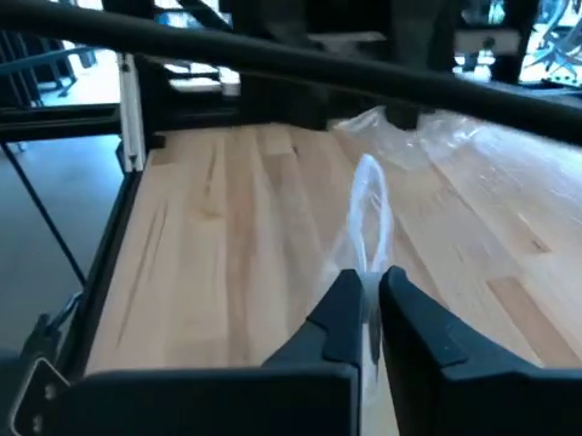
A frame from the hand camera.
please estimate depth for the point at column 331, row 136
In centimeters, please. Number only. 56.2
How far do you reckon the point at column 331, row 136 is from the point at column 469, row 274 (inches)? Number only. 11.7
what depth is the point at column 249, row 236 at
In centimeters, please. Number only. 39.4
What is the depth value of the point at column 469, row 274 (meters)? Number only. 0.338
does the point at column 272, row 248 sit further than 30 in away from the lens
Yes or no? No.
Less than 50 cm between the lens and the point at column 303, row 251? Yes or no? Yes.
